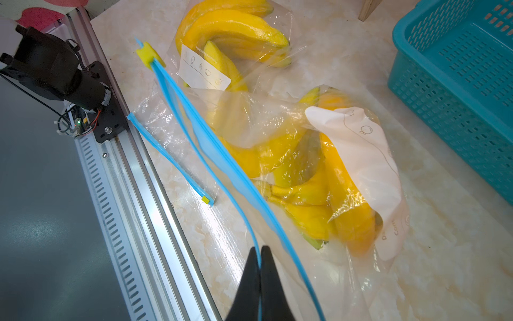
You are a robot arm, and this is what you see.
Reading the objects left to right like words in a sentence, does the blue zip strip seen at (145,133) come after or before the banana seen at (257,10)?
before
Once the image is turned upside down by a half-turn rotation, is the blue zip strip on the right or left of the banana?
right
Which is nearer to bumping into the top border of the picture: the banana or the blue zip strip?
the banana
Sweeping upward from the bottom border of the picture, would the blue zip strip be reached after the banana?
no
